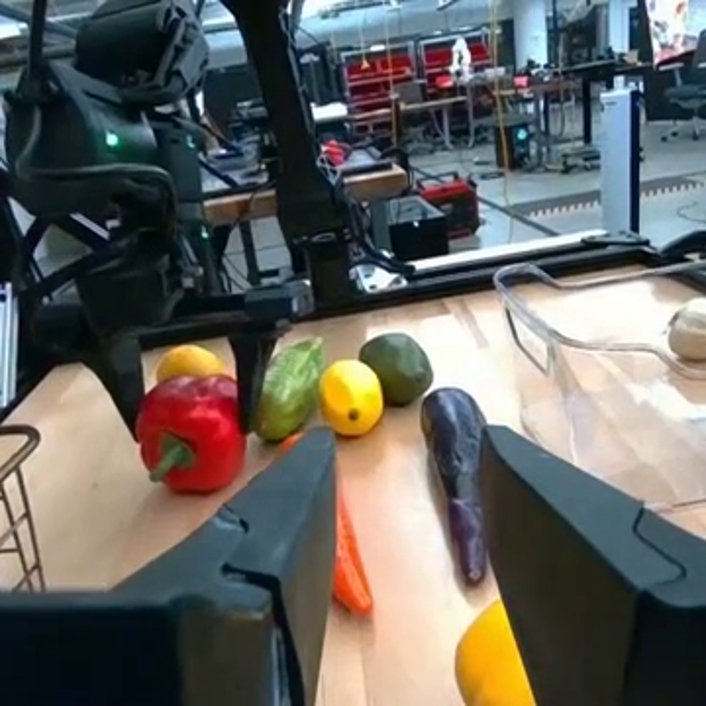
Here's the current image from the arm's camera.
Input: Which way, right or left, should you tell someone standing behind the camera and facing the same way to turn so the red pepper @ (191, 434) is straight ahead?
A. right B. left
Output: B
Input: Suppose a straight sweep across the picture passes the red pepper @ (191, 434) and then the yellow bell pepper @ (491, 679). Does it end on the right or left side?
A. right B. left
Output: A
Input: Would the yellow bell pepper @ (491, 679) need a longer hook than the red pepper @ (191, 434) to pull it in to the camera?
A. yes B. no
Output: B
